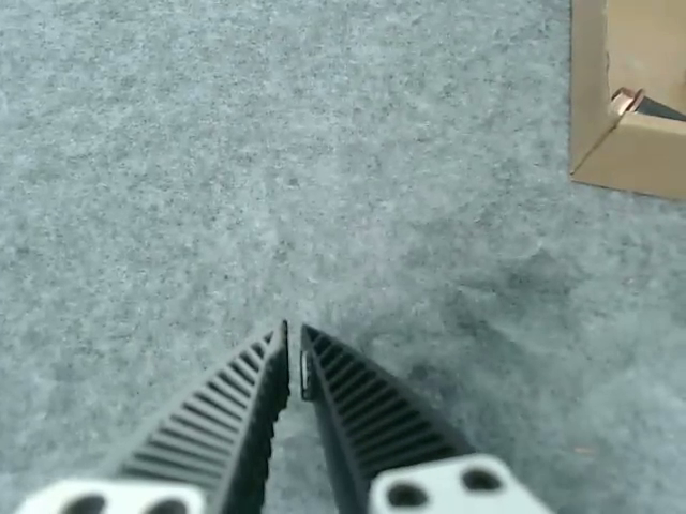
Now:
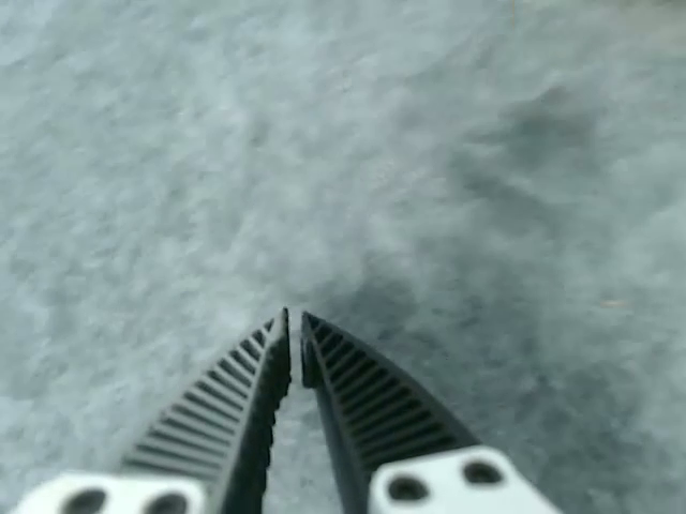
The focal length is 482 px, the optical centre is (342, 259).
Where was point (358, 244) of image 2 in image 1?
hidden
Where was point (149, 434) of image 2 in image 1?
on the gripper
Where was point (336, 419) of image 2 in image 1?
on the gripper
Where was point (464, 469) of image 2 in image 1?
on the gripper
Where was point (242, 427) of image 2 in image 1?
on the gripper
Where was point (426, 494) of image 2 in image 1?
on the gripper
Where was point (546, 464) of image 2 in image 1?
out of view
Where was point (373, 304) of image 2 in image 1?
hidden
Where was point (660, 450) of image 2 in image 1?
out of view
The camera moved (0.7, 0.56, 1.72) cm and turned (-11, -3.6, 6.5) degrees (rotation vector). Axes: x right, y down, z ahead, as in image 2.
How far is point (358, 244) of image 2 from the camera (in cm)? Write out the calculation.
Match in image 1: hidden, so can't triangulate
Estimated depth: about 15.8 cm
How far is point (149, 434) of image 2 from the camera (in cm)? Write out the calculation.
Match in image 1: it moves with the camera, so can't triangulate
Estimated depth: about 8.6 cm
